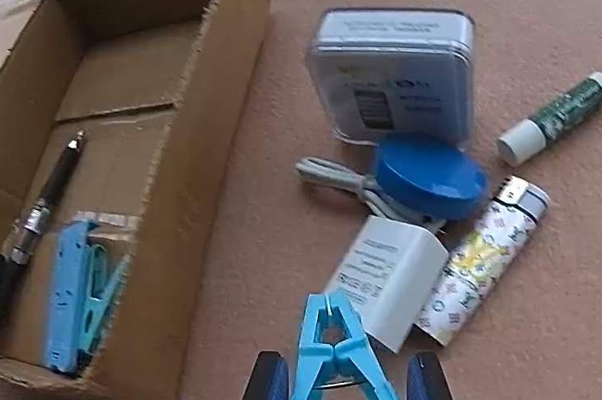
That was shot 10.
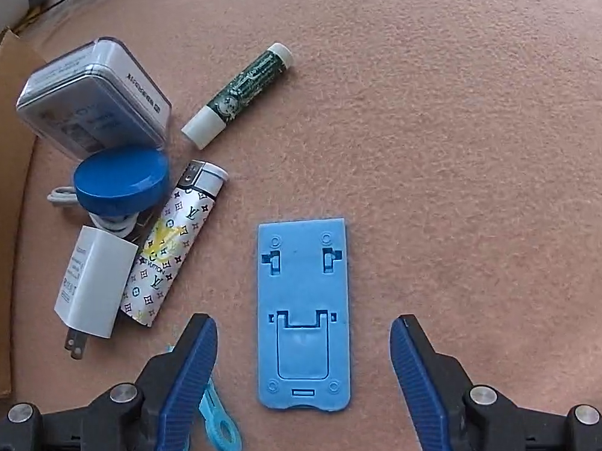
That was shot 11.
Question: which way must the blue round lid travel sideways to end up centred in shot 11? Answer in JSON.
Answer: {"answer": "right"}

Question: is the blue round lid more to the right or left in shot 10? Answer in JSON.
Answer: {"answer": "right"}

